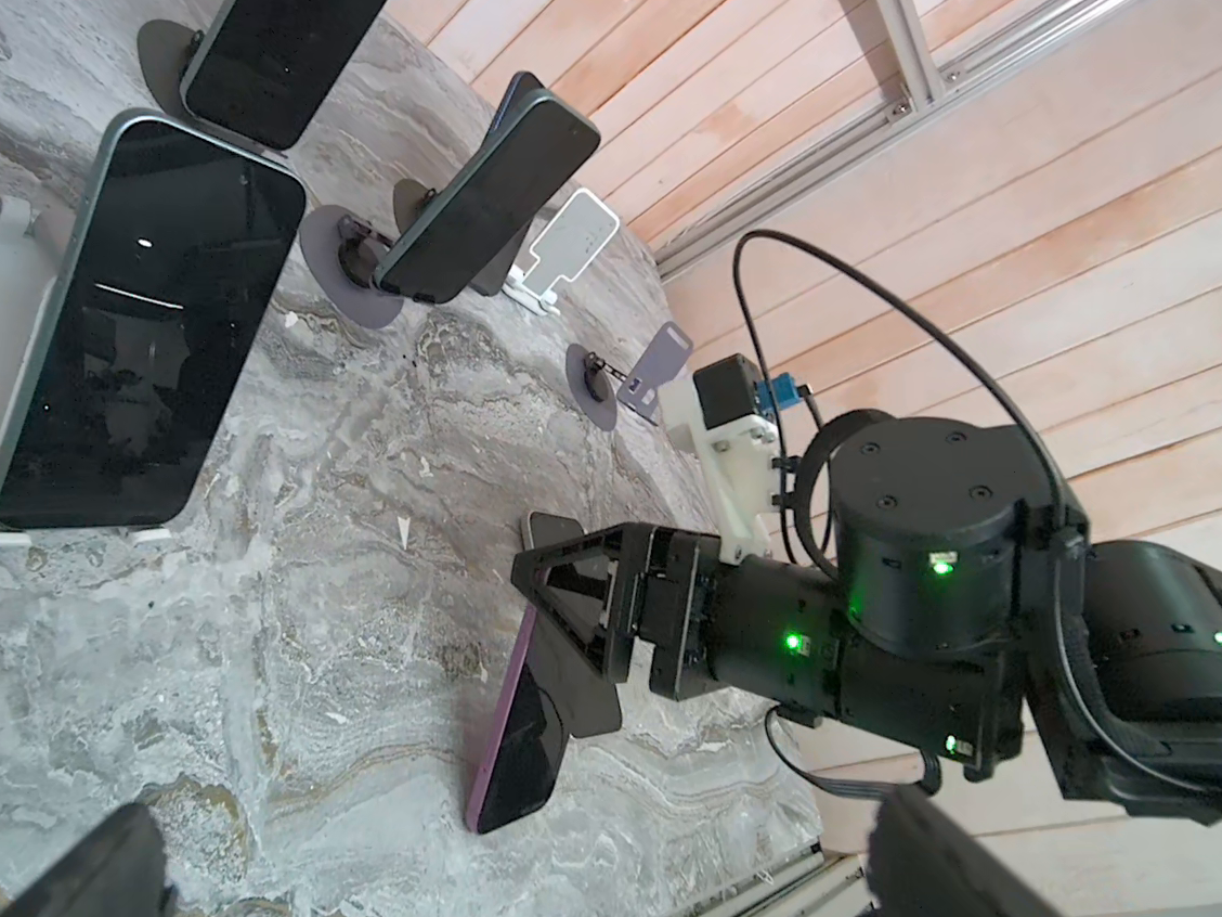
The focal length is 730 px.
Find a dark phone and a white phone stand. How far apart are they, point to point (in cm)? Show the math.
Dark phone: pixel (525, 160), depth ≈ 40.8 cm
White phone stand: pixel (583, 228), depth ≈ 63.2 cm
Gap across the image ≈ 5.6 cm
Depth gap = 63.2 - 40.8 = 22.4 cm
Straight-line distance = sqrt(gap across the image^2 + depth gap^2) = sqrt(5.6^2 + 22.4^2) = 23.1 cm
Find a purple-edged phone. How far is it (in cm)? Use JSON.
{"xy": [554, 707], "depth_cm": 40.9}
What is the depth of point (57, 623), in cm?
27.0
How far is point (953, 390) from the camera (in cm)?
82.7
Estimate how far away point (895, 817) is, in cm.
8.8
